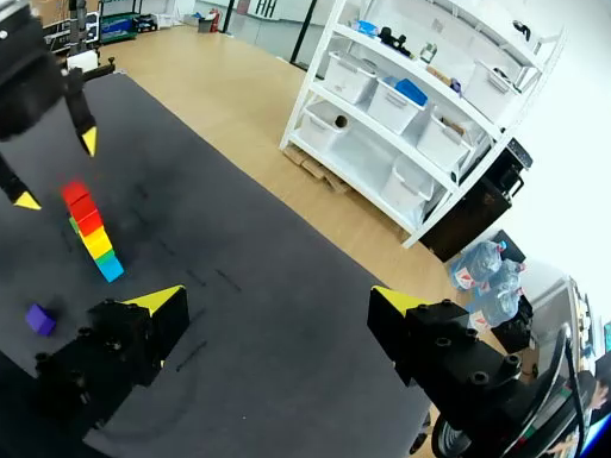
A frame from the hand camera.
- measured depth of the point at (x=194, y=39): 2.32 m
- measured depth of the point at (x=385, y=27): 1.11 m
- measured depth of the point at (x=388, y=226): 1.62 m
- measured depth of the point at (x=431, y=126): 1.11 m
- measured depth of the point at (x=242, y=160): 1.50 m
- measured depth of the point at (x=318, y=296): 0.38 m
